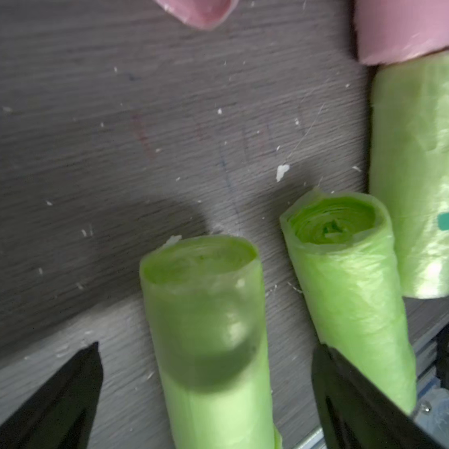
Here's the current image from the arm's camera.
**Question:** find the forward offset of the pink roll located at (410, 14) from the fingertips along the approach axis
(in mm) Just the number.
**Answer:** 95

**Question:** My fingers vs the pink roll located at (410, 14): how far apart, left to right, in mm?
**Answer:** 102 to the right

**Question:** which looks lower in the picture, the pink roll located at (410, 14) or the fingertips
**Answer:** the fingertips

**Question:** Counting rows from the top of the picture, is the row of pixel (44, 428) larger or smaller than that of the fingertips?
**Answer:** larger

